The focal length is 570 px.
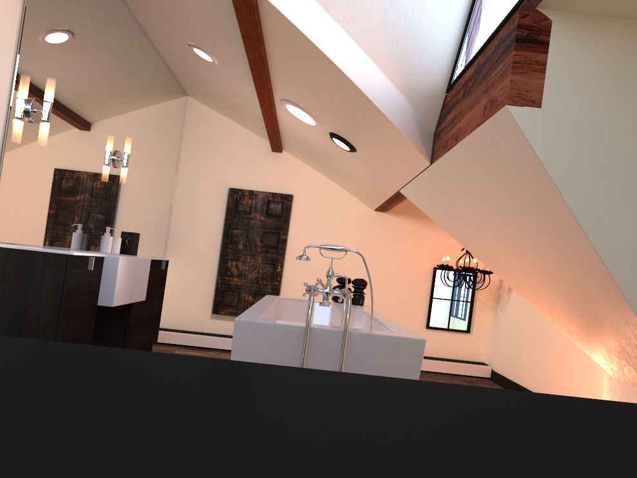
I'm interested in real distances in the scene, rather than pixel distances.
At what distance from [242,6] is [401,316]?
3.86 meters

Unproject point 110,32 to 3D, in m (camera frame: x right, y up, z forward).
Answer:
(-1.32, 1.31, 3.69)

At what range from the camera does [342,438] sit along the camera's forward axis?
0.43m

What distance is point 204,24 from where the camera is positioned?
3.45 metres

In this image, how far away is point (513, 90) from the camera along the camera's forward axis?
2089 millimetres

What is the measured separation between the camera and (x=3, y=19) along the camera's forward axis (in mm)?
2508

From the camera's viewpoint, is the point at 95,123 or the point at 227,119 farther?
the point at 227,119

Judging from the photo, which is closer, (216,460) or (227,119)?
(216,460)

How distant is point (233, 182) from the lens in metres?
5.85

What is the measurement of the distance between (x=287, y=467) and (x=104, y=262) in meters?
2.85

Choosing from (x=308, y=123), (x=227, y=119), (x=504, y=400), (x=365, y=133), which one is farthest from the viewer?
(x=227, y=119)

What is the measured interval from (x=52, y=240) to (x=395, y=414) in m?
3.07

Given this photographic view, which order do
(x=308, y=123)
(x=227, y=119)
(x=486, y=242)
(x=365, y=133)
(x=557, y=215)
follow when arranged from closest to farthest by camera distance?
(x=557, y=215)
(x=486, y=242)
(x=365, y=133)
(x=308, y=123)
(x=227, y=119)

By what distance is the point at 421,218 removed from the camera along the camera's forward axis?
19.3 ft

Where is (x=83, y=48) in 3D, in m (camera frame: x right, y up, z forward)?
(-1.34, 1.09, 3.31)

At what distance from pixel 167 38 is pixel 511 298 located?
3.73 meters

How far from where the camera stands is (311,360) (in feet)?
7.80

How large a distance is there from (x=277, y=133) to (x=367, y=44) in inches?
86.9

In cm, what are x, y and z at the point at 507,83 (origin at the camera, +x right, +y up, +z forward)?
(69, 57, 211)

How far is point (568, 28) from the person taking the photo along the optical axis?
2.12 metres

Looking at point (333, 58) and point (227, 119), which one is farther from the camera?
point (227, 119)

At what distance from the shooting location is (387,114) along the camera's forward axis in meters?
3.06

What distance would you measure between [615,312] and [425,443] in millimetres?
2030
